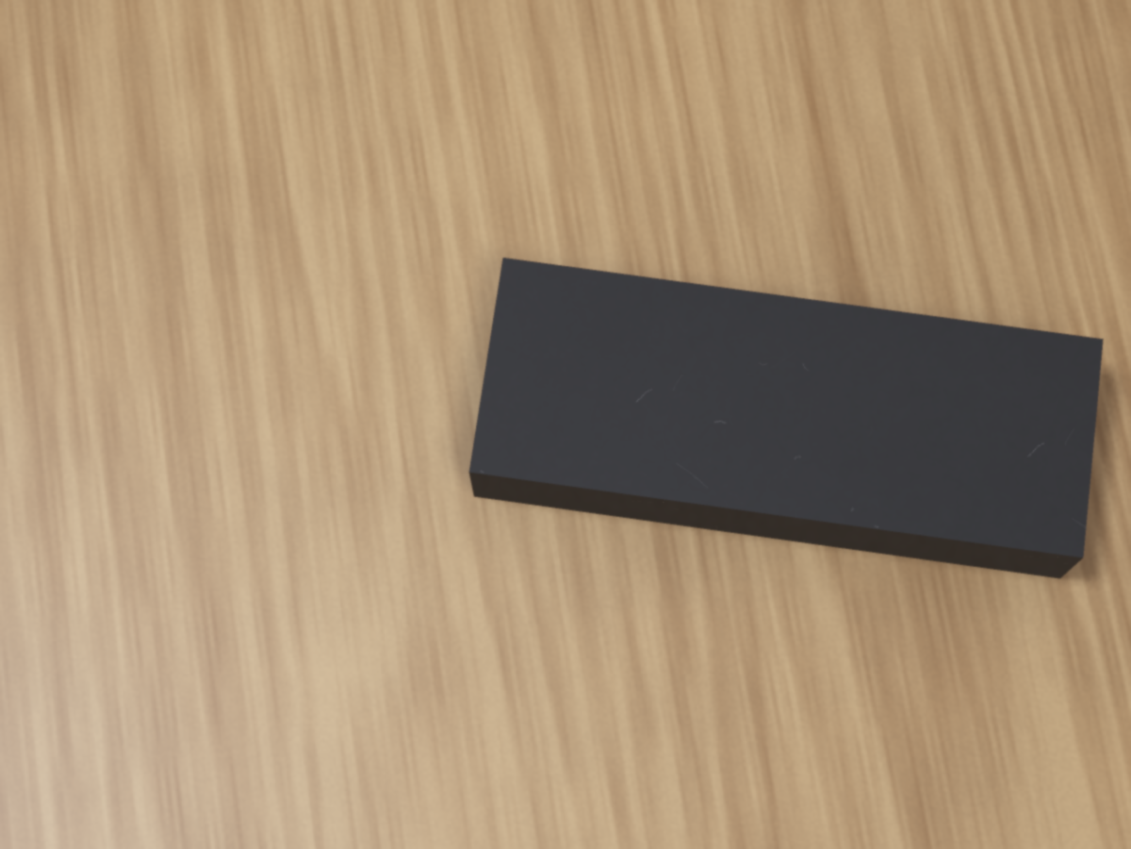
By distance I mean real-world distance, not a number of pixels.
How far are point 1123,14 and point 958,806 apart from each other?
0.442 ft

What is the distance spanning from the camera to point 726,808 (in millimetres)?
360

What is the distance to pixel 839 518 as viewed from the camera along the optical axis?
1.157 feet

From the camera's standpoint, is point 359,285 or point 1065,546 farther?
point 359,285

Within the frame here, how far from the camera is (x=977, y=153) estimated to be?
38.5 centimetres

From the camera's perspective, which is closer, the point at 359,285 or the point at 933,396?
the point at 933,396

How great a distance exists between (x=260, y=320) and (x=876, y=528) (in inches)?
4.13

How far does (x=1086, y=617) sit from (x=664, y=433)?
0.07 metres

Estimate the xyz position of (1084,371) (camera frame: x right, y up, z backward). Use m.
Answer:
(0.079, 0.008, -0.358)

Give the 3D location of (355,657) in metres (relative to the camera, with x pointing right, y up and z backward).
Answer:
(-0.033, -0.036, -0.366)

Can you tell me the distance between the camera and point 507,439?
14.02 inches

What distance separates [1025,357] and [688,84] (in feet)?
0.24

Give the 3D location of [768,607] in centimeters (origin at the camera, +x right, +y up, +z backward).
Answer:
(3.2, -2.9, -36.7)

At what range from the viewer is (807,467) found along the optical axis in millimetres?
355

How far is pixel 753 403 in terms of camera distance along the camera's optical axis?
35.7 centimetres

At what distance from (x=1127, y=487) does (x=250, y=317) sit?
143mm

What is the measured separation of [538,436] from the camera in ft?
1.17

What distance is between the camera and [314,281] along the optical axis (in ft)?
1.25

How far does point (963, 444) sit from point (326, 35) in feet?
0.41

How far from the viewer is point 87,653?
366 millimetres
